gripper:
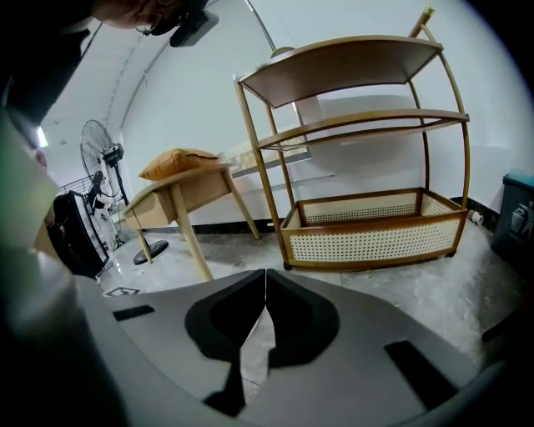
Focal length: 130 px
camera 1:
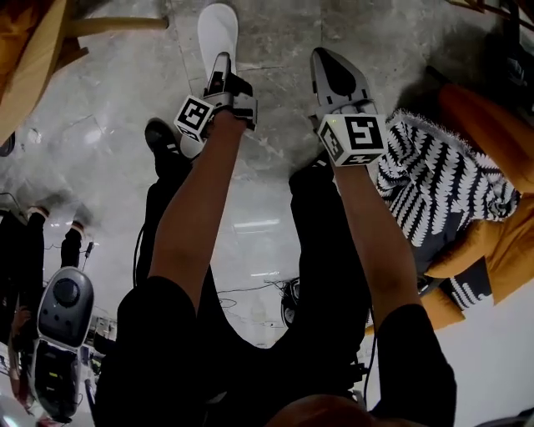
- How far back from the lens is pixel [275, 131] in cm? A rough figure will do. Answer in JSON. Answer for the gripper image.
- {"result_cm": 50}
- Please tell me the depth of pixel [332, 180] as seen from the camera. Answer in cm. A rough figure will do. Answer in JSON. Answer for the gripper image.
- {"result_cm": 54}
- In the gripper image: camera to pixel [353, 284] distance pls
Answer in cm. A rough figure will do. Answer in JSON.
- {"result_cm": 32}
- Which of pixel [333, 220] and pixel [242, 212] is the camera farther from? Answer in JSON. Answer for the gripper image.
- {"result": "pixel [242, 212]"}
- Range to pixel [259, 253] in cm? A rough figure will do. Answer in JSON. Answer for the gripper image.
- {"result_cm": 62}
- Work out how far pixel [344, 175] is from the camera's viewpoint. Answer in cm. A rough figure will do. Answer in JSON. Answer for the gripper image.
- {"result_cm": 52}
